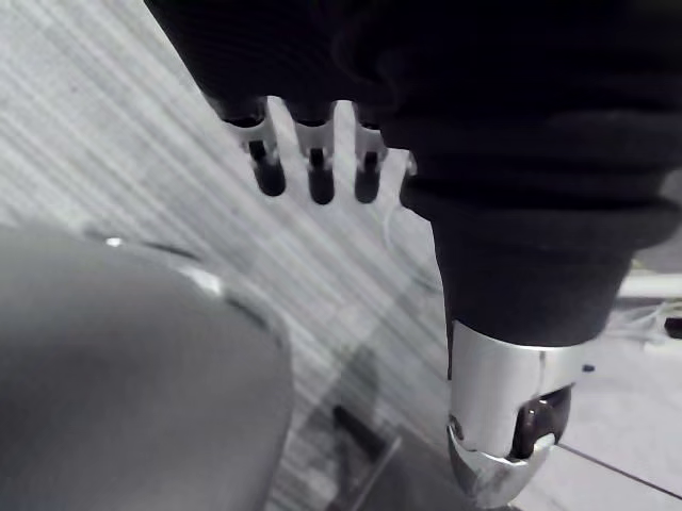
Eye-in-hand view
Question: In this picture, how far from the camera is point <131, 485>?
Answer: approx. 11.6 centimetres

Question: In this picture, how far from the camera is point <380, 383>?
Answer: approx. 72.1 centimetres

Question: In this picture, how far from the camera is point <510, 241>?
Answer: approx. 6.7 centimetres

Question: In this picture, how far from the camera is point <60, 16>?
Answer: approx. 52.3 centimetres

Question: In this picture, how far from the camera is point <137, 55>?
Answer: approx. 56.8 centimetres

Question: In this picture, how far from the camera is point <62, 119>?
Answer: approx. 51.9 centimetres

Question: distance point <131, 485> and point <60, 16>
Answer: approx. 76.1 centimetres

